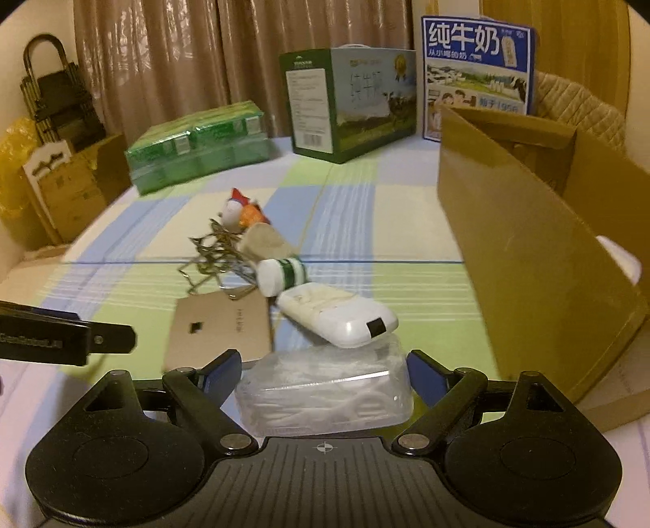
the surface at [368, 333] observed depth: 0.135 m
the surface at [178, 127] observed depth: 0.491 m
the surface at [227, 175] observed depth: 0.501 m
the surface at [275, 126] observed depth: 1.342 m
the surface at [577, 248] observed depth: 0.094 m
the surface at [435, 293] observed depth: 0.253 m
